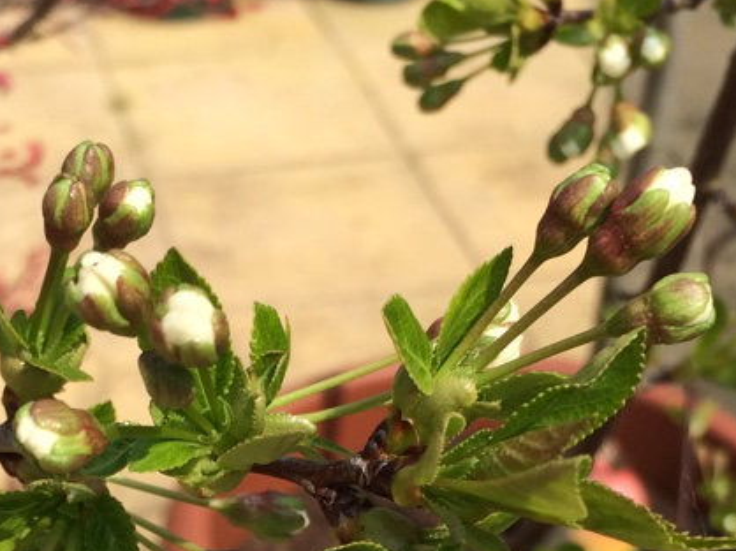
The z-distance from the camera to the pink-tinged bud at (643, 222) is 10 inches.
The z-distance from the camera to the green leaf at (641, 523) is 9 inches.
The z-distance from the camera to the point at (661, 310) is 10 inches.
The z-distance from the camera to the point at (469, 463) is 10 inches.
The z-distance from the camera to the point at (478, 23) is 14 inches.
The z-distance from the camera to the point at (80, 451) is 10 inches.
